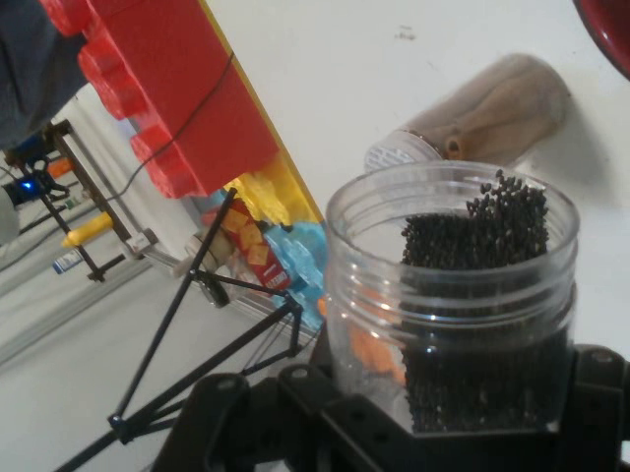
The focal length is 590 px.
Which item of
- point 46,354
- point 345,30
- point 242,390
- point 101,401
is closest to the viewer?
point 242,390

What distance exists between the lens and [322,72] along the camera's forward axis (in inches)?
22.30

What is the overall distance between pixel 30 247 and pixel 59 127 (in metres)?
0.81

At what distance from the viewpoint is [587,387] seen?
0.401 ft

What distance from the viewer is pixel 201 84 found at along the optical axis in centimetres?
90.4

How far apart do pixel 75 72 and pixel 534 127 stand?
0.90 m

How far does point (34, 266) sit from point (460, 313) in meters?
2.89

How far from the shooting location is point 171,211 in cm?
147.8

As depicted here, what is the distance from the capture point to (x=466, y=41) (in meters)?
0.41

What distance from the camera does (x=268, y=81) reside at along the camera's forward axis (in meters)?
0.66

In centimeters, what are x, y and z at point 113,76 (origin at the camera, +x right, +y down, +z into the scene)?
(-29.7, -23.0, 86.8)

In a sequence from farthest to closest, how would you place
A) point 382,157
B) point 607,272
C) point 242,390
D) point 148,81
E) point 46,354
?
point 46,354 > point 148,81 > point 607,272 > point 382,157 > point 242,390

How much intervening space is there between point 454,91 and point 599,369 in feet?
0.89

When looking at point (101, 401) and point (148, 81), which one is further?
point (101, 401)

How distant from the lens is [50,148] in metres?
2.00

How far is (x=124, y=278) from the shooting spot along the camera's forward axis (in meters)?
2.57

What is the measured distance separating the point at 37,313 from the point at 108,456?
4.418 ft

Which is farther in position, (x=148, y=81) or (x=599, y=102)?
(x=148, y=81)

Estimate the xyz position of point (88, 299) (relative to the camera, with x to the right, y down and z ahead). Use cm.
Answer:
(-97.0, 27.4, 251.9)

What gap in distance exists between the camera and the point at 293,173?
995 mm

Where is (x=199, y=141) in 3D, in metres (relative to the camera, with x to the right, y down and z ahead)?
(-0.182, -0.142, 0.906)

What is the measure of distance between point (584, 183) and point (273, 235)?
2.617ft

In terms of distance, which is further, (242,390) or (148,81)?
(148,81)
